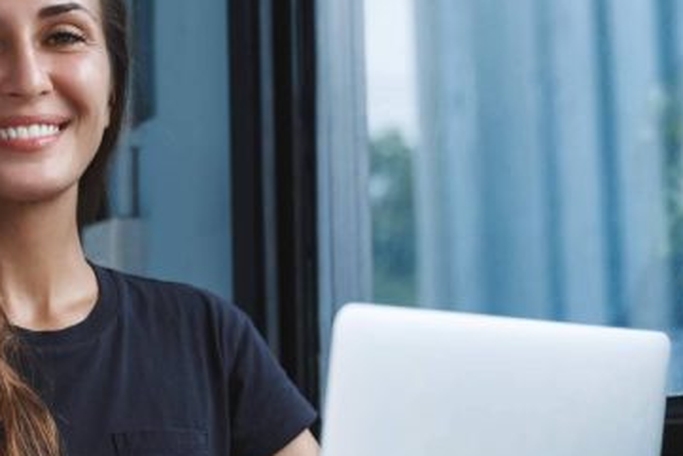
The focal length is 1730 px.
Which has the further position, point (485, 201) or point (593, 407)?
point (485, 201)

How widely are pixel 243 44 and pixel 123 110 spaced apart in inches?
16.9

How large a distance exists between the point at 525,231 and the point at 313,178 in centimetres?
38

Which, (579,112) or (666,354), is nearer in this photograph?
(666,354)

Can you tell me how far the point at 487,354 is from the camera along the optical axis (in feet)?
3.73

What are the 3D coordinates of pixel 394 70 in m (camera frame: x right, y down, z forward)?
(0.07, -0.21, 2.32)

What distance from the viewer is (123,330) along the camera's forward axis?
1.85 meters

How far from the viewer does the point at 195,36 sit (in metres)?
2.55

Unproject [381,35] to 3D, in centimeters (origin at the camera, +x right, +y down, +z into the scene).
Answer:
(5, -26, 235)

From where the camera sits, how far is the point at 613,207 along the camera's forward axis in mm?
1960

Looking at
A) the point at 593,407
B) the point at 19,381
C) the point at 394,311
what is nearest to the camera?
the point at 394,311

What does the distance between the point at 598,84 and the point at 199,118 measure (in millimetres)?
728

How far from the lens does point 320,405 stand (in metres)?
2.32

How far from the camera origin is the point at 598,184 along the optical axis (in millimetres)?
1984

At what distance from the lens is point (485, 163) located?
215cm

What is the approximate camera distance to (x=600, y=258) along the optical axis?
6.48 feet

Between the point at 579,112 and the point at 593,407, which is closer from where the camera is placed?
the point at 593,407

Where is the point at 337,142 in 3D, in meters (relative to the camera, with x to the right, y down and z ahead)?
(-0.01, -0.12, 2.36)

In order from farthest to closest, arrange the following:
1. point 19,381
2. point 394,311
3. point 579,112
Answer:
point 579,112 → point 19,381 → point 394,311

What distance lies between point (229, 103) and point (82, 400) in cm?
79

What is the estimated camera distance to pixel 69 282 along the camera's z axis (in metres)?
1.86

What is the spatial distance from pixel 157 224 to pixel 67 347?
0.81 metres

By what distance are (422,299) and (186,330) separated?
426 millimetres
